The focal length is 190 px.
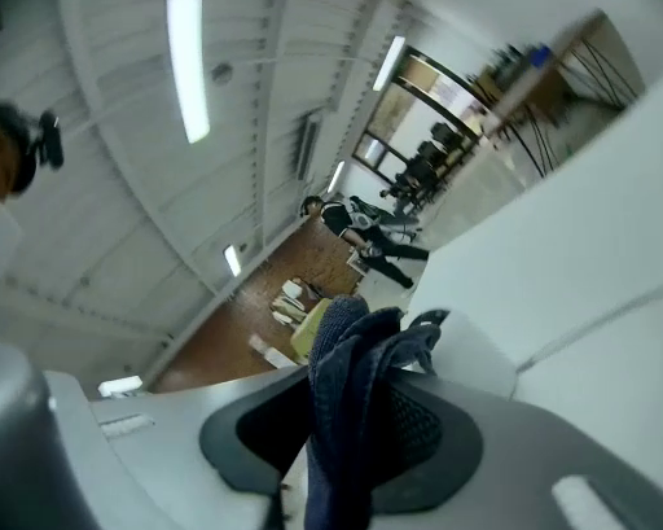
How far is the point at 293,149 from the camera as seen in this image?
3.45 m

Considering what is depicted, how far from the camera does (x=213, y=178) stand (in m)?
2.35

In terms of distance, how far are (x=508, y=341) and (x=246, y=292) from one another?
4988mm

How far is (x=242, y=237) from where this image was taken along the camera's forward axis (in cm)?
410.5

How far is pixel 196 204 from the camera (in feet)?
7.84

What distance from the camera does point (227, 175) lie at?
2.55 meters

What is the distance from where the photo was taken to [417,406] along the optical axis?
0.06 meters

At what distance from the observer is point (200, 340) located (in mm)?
3840

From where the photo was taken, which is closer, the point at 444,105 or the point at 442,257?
the point at 442,257

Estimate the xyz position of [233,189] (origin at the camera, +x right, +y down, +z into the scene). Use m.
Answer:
(-1.566, -1.197, 2.887)

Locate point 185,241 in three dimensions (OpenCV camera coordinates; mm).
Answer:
(-2230, -366, 2649)

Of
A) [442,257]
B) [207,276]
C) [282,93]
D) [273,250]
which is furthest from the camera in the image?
[273,250]

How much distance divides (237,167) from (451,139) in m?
4.45

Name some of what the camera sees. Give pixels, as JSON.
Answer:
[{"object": "cloth", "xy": [342, 373]}]

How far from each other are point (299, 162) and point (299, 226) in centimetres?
223.6

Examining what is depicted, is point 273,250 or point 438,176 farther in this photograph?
point 273,250

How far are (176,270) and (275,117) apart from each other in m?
2.81

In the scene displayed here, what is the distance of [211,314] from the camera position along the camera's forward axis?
13.598ft
